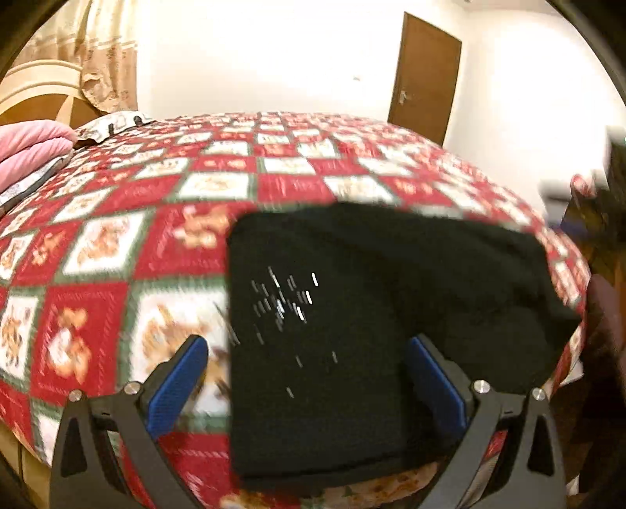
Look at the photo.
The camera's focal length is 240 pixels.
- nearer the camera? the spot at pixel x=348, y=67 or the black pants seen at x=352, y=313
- The black pants seen at x=352, y=313
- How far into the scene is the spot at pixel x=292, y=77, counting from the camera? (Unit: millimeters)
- 1742 mm
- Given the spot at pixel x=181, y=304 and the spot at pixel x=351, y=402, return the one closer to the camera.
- The spot at pixel x=351, y=402
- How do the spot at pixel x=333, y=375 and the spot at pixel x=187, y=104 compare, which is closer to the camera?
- The spot at pixel x=333, y=375
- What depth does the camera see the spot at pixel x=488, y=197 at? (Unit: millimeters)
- 396 mm
